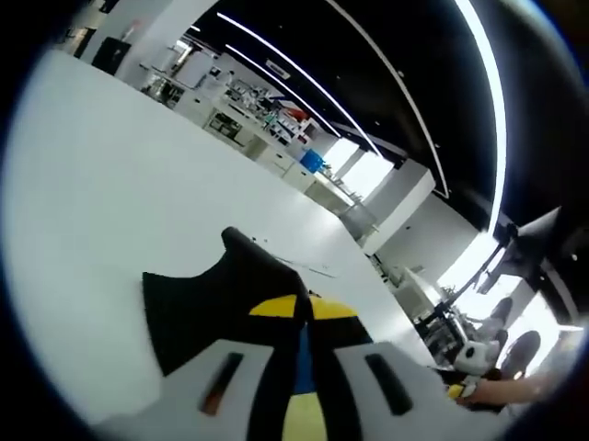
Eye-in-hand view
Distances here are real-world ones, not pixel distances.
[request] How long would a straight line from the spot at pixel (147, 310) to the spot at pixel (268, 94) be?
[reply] 654.6 cm
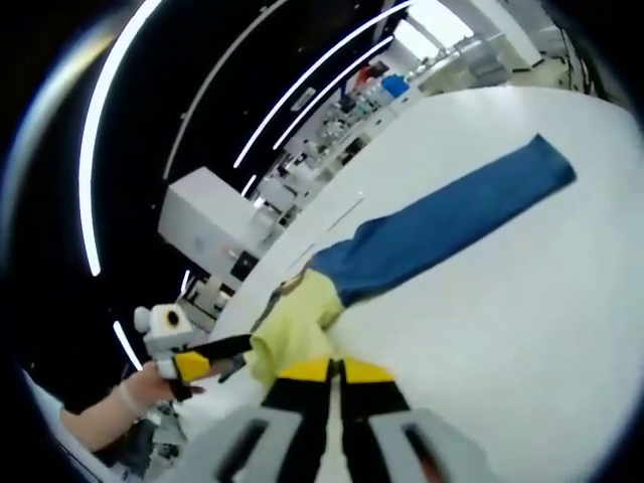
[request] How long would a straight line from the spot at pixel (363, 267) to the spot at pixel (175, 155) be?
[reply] 323.3 cm
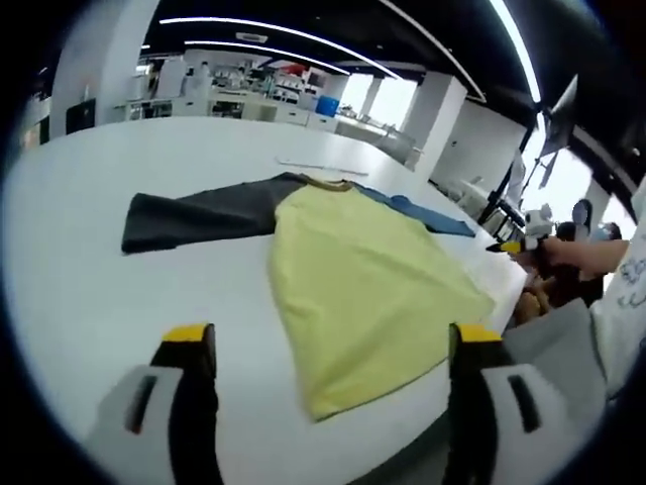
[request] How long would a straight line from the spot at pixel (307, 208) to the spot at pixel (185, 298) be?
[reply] 24.3 cm
